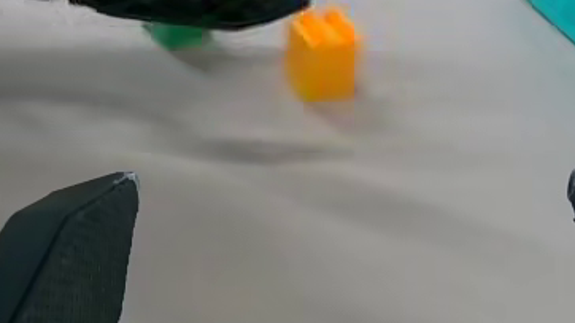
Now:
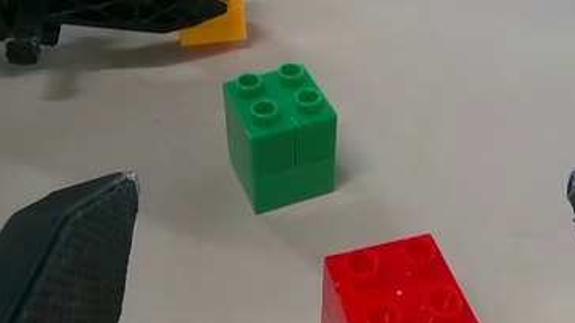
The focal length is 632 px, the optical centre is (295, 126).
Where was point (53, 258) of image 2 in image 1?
on the gripper
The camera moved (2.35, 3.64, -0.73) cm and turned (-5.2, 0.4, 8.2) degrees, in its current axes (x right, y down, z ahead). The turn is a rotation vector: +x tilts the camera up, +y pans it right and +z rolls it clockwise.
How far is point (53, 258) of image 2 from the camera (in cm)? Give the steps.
Match in image 1: it moves with the camera, so can't triangulate
Depth ~ 6.8 cm
